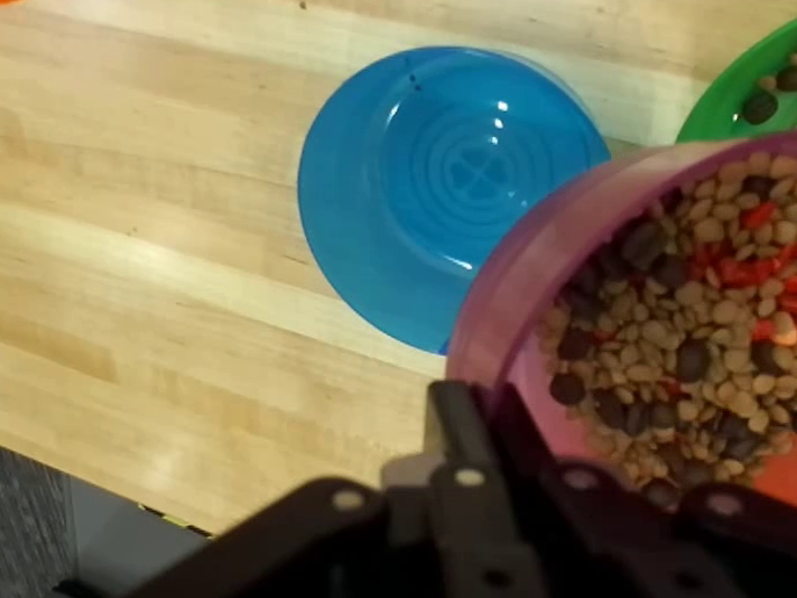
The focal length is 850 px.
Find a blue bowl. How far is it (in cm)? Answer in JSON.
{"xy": [449, 135], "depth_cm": 33.6}
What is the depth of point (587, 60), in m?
0.30
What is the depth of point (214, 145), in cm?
38.6
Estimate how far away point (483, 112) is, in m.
0.33
